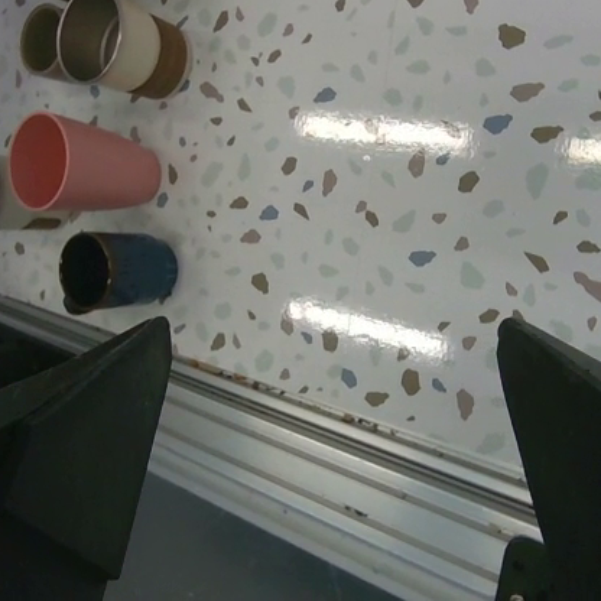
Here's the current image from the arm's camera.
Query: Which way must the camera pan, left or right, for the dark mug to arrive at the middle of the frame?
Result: Left
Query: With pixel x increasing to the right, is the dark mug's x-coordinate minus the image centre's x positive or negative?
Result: Negative
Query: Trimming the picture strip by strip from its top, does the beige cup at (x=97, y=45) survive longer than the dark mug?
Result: No
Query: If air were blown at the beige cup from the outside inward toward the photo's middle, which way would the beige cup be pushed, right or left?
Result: Right
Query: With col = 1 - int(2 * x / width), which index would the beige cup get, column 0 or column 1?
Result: Column 1
